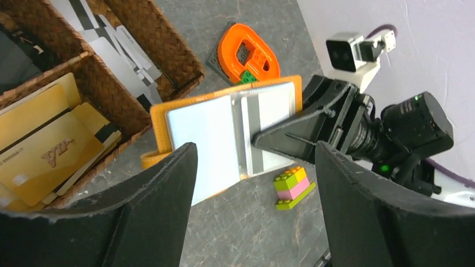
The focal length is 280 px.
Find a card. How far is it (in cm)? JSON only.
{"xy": [39, 161], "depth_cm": 27.0}
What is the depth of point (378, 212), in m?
0.07
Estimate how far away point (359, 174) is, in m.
0.10
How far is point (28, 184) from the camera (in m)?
0.26
